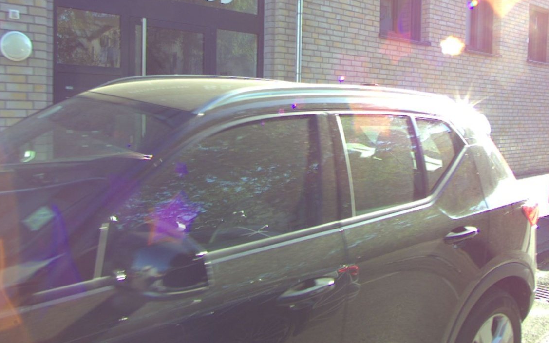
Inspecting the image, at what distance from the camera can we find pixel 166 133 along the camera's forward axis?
5.01ft

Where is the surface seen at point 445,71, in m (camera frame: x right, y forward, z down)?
(3.15, 9.10, -1.79)

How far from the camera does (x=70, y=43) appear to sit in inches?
264

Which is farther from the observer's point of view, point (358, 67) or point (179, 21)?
point (358, 67)

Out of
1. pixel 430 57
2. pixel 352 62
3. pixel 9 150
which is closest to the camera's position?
pixel 9 150

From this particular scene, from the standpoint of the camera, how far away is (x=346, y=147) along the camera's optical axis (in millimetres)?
2739

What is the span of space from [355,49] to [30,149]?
6.41m

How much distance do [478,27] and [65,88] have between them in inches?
336

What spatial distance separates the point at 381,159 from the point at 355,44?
5204 millimetres

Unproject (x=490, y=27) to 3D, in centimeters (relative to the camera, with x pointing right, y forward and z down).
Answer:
(459, 1047, -297)

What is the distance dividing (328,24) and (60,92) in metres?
3.89

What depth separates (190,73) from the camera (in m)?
2.78

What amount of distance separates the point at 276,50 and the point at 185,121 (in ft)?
16.9

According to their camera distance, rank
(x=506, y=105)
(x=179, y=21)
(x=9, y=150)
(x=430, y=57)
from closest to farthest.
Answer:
(x=9, y=150), (x=179, y=21), (x=430, y=57), (x=506, y=105)

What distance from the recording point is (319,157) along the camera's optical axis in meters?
3.00

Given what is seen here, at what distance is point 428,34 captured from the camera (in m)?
8.73

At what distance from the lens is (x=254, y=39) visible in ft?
22.7

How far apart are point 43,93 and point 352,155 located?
3.38 meters

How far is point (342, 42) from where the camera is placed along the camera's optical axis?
7251mm

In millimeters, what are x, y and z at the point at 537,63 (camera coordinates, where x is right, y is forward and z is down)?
(5986, 11377, -2412)

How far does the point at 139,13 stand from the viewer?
17.6 ft

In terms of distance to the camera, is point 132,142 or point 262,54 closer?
point 132,142

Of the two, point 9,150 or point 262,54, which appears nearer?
point 9,150
